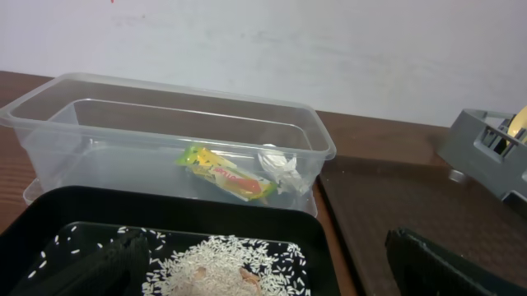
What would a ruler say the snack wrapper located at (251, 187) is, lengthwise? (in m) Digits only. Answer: 0.103
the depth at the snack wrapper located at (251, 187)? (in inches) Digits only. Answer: 11.5
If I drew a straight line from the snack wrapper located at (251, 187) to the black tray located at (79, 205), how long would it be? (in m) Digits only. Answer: 0.171
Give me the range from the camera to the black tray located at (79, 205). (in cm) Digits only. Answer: 26.0
